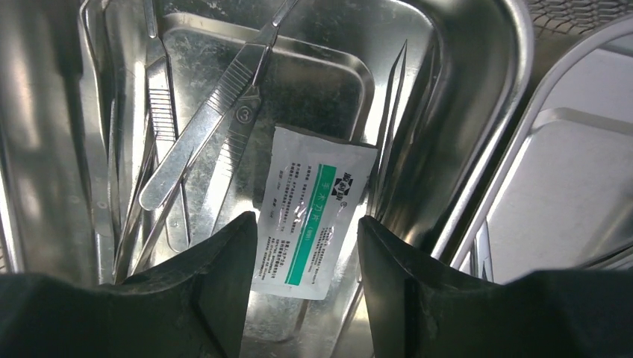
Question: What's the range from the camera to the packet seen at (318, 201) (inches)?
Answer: 6.3 in.

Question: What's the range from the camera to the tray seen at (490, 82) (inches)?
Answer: 4.1 in.

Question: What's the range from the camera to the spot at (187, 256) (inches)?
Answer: 3.7 in.

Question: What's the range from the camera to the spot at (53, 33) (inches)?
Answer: 4.8 in.

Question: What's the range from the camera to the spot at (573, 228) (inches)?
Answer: 6.6 in.

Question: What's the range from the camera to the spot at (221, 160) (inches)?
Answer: 5.9 in.

